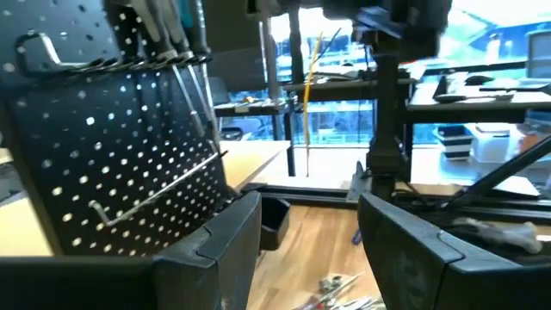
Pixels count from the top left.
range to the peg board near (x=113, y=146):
29.0 centimetres.
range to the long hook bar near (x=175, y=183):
38.6 centimetres.
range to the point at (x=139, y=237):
32.5 centimetres.
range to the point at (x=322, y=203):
71.2 centimetres.
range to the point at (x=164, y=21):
34.1 centimetres.
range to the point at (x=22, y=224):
76.8 centimetres.
